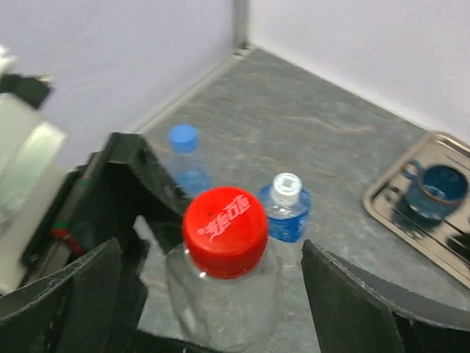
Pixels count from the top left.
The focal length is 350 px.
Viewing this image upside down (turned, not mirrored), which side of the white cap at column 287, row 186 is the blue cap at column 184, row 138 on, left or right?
right
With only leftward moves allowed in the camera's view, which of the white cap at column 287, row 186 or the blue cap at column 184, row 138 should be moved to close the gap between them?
the white cap
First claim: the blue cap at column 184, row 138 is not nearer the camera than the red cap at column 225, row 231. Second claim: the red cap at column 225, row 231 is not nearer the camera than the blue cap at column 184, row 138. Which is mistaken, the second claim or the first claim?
the second claim
